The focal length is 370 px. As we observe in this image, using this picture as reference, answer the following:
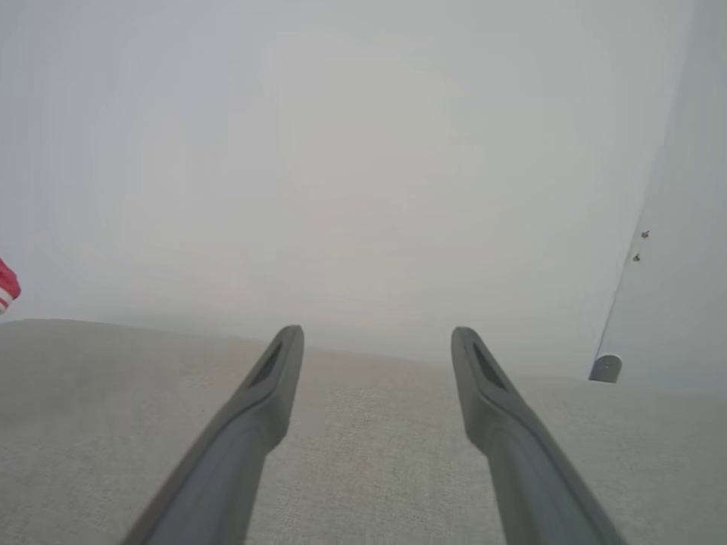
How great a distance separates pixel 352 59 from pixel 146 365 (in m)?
0.450

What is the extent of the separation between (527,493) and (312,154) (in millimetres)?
536

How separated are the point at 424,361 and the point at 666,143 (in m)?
0.488

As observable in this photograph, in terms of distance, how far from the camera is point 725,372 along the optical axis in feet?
2.058

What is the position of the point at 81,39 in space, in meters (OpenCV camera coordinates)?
(-0.407, -0.336, 0.534)

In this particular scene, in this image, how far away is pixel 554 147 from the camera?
19.36 inches

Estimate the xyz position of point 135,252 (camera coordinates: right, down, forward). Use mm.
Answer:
(-398, -35, 666)

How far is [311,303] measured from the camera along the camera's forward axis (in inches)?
25.47

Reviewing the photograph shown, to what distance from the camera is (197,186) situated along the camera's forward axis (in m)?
0.595

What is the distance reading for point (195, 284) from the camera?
0.672 m

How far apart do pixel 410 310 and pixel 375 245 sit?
12.5 cm

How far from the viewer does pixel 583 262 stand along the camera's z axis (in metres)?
0.545

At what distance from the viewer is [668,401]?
0.392 metres

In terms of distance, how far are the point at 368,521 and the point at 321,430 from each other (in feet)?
0.302

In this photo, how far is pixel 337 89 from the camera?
506mm

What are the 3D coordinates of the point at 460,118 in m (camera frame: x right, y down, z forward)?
(0.129, -0.205, 0.496)

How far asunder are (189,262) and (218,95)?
279 millimetres

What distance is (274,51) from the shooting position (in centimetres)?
50.0

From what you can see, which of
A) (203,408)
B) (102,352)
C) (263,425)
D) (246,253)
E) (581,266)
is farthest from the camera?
(246,253)

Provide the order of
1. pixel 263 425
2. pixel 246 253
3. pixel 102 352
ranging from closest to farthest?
pixel 263 425 → pixel 102 352 → pixel 246 253

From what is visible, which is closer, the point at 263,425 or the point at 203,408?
the point at 263,425

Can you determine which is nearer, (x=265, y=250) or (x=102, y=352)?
(x=102, y=352)

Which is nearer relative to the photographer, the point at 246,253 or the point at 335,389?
the point at 335,389
